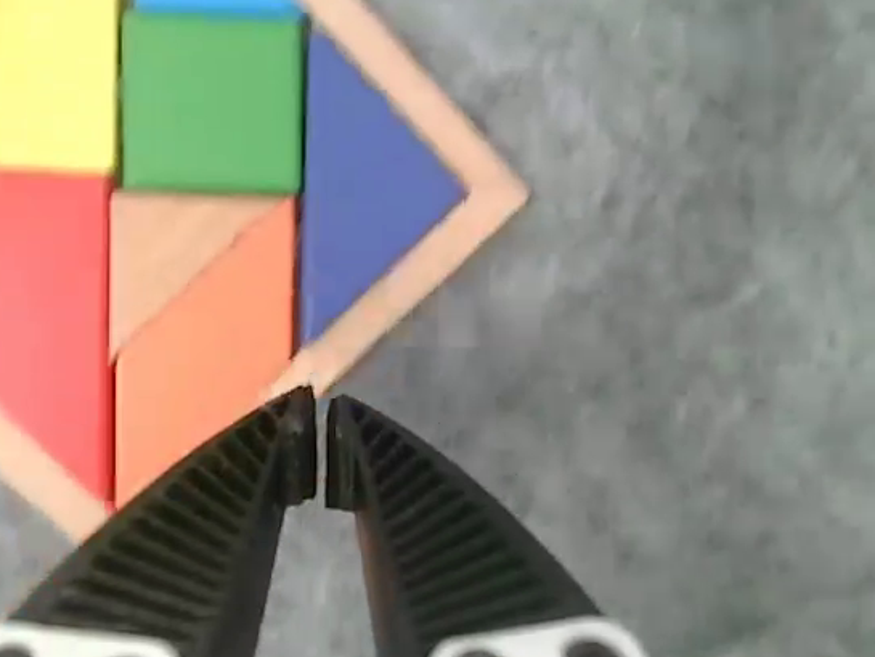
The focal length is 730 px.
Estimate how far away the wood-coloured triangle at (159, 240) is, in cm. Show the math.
True size ~ 2.3 cm
Opposite edges: (116, 193), (194, 277)
Apparent size = sqrt((194 - 116)**2 + (277 - 193)**2) = 115 px
Distance = focal length * true size / apparent size = 730 * 2.3 / 115 = 14.6 cm
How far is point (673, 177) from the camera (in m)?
0.17
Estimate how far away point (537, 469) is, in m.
0.17
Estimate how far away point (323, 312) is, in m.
0.15
